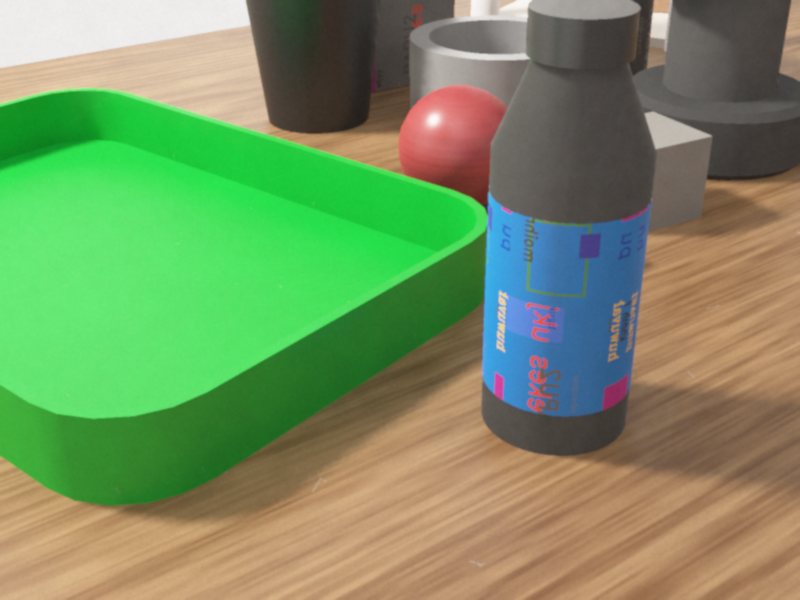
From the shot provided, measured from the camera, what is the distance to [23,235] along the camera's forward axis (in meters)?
0.462

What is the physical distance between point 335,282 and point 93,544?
0.531 feet

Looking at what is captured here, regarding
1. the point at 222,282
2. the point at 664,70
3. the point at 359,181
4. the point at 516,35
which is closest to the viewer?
the point at 222,282

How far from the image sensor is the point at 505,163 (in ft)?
0.951

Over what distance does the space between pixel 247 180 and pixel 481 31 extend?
0.635 ft

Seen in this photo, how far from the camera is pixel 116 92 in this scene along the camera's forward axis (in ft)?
1.814

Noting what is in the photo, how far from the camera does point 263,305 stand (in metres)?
0.404

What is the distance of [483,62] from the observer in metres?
0.542

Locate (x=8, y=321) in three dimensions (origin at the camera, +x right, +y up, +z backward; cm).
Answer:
(-14.8, -0.8, -39.4)

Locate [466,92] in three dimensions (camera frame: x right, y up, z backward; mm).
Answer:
(30, 93, -465)

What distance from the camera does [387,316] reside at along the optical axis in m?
0.360

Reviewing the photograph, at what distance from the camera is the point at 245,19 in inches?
164.25

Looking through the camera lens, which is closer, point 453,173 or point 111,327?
point 111,327

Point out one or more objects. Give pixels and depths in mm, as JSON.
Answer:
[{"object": "tray", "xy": [199, 286], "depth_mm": 418}]

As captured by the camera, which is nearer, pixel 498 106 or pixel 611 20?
pixel 611 20

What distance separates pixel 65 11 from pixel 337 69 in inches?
162.51

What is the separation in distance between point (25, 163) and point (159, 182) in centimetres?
8.0

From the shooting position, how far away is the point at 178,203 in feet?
1.615
